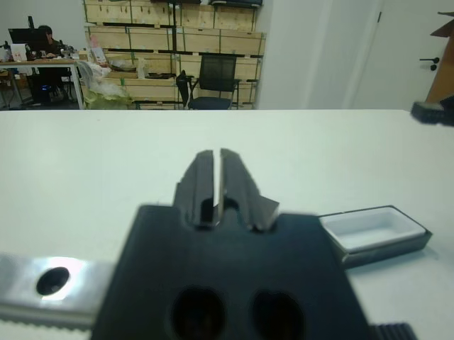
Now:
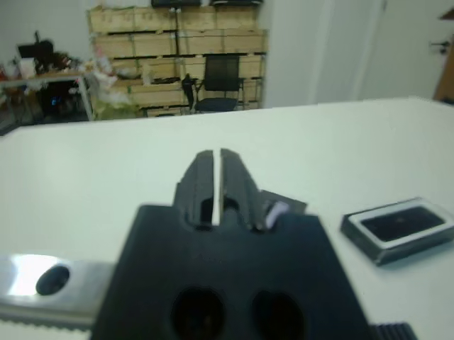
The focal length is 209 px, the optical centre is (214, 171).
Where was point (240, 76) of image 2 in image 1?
[235, 77]
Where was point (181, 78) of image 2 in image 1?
[176, 75]
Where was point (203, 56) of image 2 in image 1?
[200, 54]
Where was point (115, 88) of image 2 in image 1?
[108, 80]
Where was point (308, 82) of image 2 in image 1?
[301, 88]
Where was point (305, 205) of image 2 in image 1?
[276, 205]
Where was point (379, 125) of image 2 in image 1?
[362, 133]
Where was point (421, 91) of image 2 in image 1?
[409, 104]
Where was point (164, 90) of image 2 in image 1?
[158, 85]
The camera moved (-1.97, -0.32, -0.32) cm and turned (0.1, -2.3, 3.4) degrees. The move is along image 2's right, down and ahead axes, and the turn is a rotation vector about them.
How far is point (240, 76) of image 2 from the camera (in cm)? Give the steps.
In image 1: (235, 77)
Lens distortion: small
With the camera's turn undone = (235, 77) rotated by (-0.1, 2.3, -3.4) degrees = (238, 76)
Shift in x = 238 − 240 = -2 px, too small to triangulate
Estimated depth ≈ 238.1 cm
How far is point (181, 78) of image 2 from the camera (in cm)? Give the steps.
In image 1: (176, 75)
Lens distortion: small
With the camera's turn undone = (176, 75) rotated by (-0.1, 2.3, -3.4) degrees = (179, 78)
Shift in x = 179 − 181 = -2 px, too small to triangulate
Estimated depth ≈ 246.4 cm
